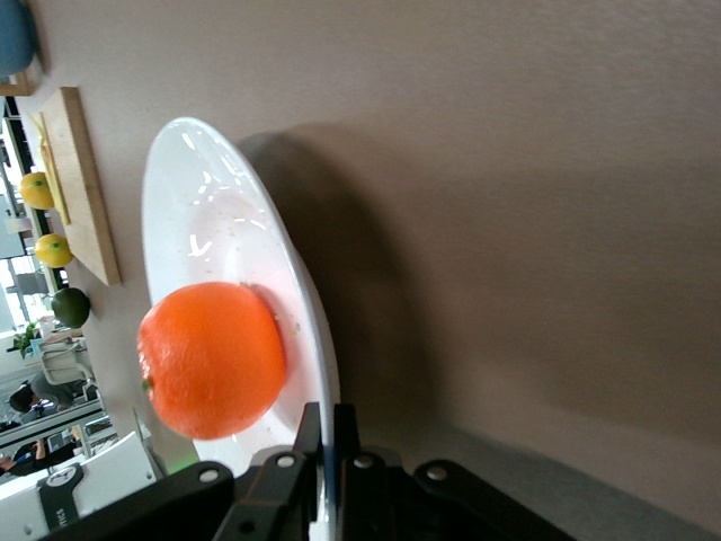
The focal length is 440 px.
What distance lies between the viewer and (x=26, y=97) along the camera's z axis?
0.882 metres

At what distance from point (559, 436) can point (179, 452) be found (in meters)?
0.533

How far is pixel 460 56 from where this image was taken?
115 millimetres

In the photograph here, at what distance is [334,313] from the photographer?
0.189 meters

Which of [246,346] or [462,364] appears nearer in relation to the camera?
[462,364]

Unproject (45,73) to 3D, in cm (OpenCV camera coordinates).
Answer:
(-46.9, -29.3, 63.8)

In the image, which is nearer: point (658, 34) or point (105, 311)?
point (658, 34)

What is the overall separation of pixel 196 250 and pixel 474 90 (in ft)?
0.585

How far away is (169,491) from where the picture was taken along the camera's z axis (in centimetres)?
10.3

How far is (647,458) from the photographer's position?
4.02 inches

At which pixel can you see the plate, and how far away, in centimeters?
[203, 215], 22.5 centimeters

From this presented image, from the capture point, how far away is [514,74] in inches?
4.13

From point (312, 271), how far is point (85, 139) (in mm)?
464

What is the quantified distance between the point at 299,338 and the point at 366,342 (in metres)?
0.038

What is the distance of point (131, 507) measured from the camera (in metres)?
0.098

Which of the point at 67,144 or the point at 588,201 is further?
the point at 67,144

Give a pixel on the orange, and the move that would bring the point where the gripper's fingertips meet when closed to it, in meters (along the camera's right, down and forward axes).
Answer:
(212, 358), offset (-0.052, -0.024, 0.017)

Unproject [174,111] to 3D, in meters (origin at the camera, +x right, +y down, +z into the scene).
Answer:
(-0.122, -0.104, 0.279)

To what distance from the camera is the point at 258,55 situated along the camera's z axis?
18.9 cm
